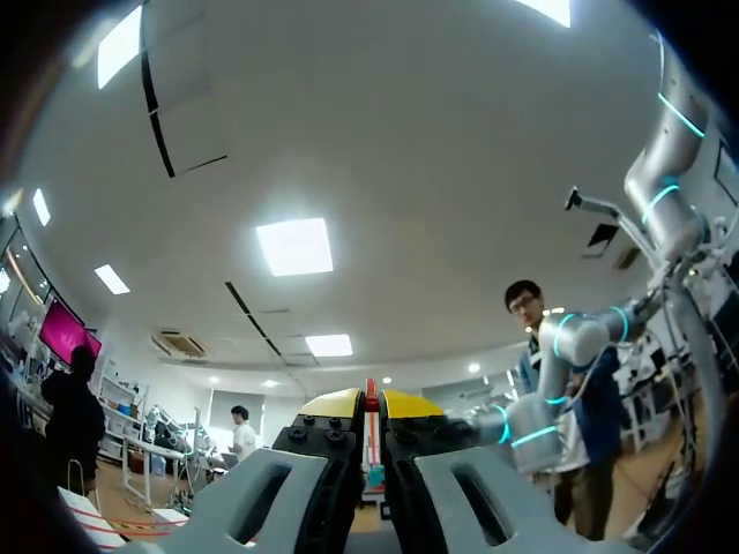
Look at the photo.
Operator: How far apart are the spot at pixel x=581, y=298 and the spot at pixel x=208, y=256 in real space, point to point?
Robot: They're about 5346 mm apart.
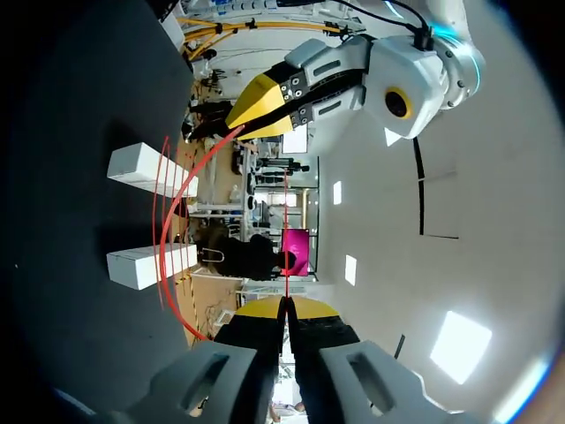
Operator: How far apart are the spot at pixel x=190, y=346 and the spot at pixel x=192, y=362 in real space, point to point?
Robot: They're about 2640 mm apart.
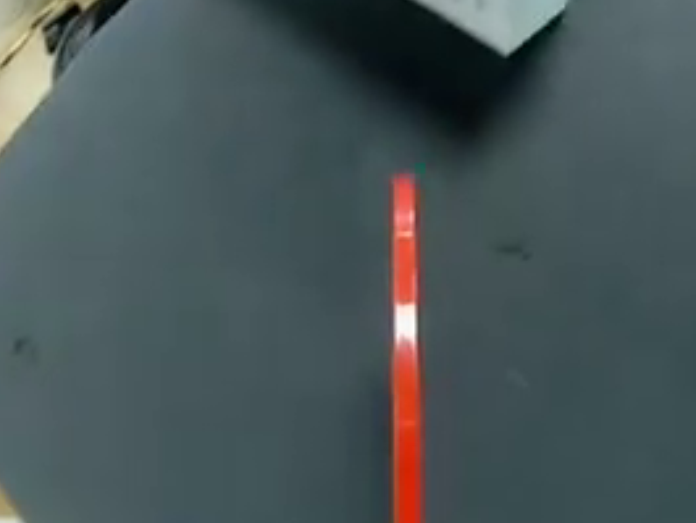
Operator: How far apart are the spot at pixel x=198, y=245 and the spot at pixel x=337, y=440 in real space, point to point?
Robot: They're about 135 mm apart.
